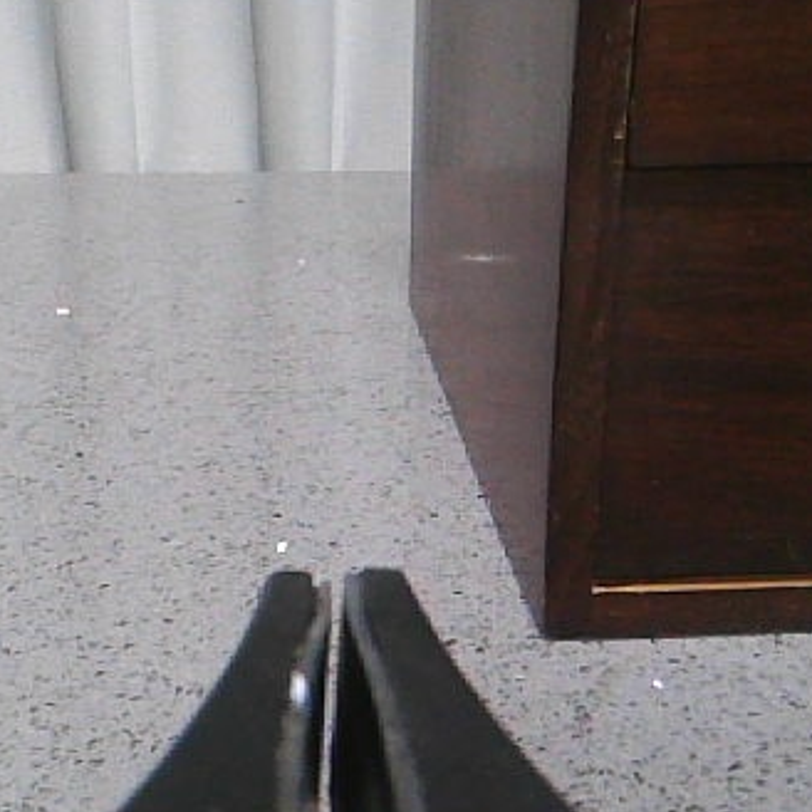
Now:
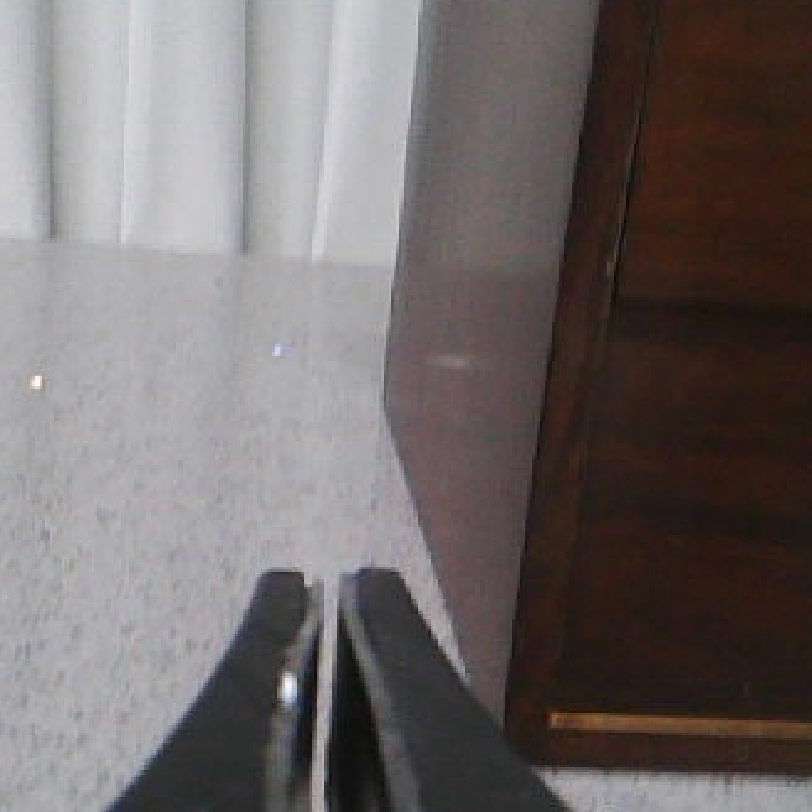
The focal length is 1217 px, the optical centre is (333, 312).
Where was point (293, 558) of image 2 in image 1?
[327, 460]
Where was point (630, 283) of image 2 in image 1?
[642, 145]
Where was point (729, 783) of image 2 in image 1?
[778, 638]
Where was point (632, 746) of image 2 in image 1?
[676, 615]
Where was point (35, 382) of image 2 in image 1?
[62, 311]
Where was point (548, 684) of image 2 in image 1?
[586, 558]
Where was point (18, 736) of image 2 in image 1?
[65, 647]
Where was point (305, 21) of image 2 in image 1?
out of view
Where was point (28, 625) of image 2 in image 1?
[68, 542]
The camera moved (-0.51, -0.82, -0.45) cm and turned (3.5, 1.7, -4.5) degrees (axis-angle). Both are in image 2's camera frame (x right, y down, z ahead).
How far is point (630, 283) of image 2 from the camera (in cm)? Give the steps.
Same point in image 1: (642, 145)
Lens distortion: small
Without the rotation = (642, 145) rotated by (-3.5, -1.7, 4.5) degrees = (611, 244)
Shift in y = 244 - 283 = -39 px
Pixels from centre = 244 - 312 = -68 px
Depth = (focal length * move down - pixels from centre * move ahead) / shift = (1217 * (-0.82) - (-68) * (-0.45)) / (-39) = (-997.94 - 30.6) / (-39) = -1028.54 / (-39) = 26.4 cm
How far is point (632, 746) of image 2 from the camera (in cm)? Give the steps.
Same point in image 1: (676, 615)
Lens distortion: small
Without the rotation = (676, 615) rotated by (-3.5, -1.7, 4.5) degrees = (615, 718)
Shift in y = 718 - 746 = -28 px
Pixels from centre = 718 - 312 = 406 px
Depth = (focal length * move down - pixels from centre * move ahead) / shift = (1217 * (-0.82) - 406 * (-0.45)) / (-28) = (-997.94 - (-182.7)) / (-28) = -815.24 / (-28) = 29.1 cm
